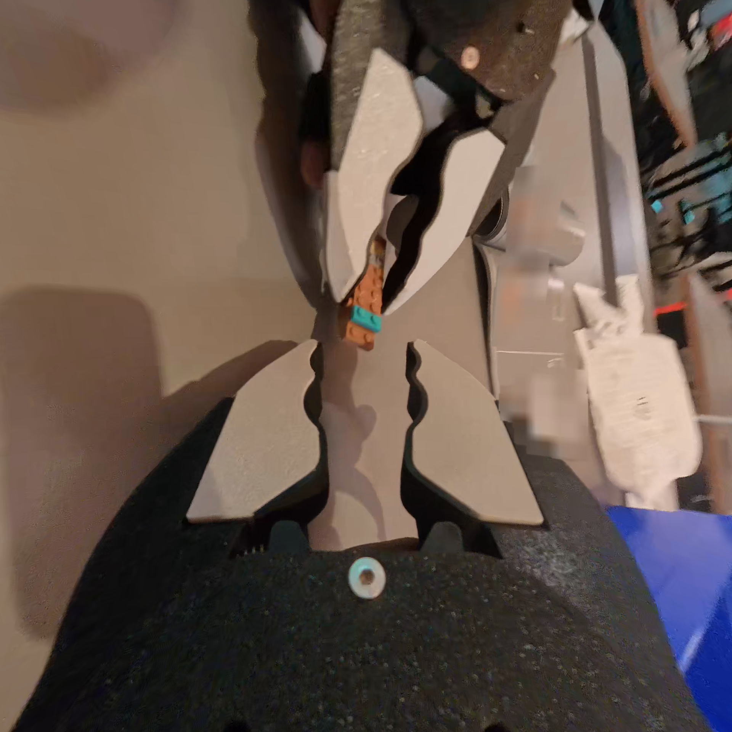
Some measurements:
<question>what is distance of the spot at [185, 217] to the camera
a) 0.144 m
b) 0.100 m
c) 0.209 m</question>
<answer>a</answer>
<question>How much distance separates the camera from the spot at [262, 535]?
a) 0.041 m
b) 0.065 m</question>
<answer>b</answer>
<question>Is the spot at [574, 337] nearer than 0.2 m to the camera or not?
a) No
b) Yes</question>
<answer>a</answer>
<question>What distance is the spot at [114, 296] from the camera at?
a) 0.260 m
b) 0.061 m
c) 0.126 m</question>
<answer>c</answer>
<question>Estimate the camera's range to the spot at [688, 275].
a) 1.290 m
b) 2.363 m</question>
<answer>a</answer>
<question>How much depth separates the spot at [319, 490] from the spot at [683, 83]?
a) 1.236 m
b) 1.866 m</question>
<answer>b</answer>
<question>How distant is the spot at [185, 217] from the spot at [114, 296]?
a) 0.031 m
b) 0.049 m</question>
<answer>b</answer>
